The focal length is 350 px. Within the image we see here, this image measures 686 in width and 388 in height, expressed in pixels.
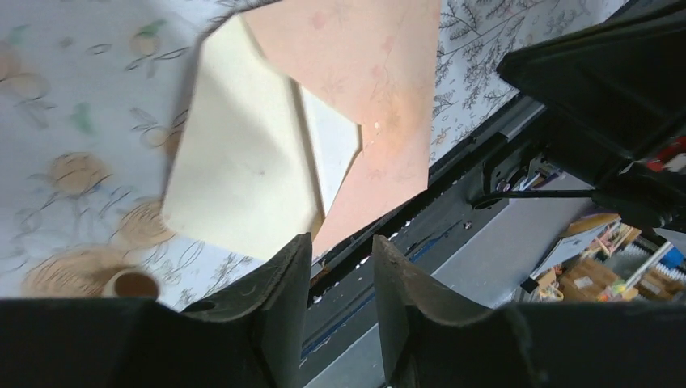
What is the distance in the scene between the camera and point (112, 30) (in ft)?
0.381

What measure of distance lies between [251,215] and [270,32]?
0.097m

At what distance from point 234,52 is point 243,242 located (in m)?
0.109

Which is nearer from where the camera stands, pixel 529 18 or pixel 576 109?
pixel 576 109

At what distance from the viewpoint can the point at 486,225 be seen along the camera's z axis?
16.09 inches

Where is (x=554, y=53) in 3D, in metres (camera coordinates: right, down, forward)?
(0.109, -0.075, 0.179)

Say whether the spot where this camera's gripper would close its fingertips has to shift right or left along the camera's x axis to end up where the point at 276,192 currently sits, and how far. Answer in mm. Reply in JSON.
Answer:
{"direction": "left", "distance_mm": 37}

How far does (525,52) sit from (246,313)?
0.645 feet

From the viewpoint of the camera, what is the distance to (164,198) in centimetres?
16.1

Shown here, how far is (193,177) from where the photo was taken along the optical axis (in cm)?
16.4

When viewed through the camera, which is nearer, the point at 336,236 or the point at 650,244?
the point at 336,236

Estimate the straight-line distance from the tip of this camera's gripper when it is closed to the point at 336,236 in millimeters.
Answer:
108

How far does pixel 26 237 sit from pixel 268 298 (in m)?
0.124

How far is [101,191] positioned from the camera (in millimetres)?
143

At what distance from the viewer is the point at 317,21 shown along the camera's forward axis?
155mm

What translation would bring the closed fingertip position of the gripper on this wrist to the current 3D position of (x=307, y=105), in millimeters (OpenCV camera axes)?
(-17, -65, 27)

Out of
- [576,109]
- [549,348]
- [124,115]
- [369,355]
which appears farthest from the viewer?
[369,355]

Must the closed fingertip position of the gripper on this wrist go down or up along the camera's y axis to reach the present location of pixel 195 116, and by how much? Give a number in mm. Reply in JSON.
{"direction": "up", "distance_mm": 53}

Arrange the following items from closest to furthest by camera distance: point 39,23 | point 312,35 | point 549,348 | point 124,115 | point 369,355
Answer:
1. point 549,348
2. point 39,23
3. point 124,115
4. point 312,35
5. point 369,355

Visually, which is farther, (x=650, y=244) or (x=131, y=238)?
(x=650, y=244)

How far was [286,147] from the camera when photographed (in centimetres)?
18.5

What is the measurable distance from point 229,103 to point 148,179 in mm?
49

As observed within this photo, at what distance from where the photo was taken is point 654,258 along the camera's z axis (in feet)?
10.608

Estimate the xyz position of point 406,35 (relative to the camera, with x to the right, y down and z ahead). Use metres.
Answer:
(0.034, -0.088, 0.189)

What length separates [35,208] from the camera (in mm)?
133

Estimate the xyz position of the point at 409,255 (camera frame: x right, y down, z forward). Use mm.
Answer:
(63, 57, 339)

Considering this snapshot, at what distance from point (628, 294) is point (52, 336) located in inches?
161.76
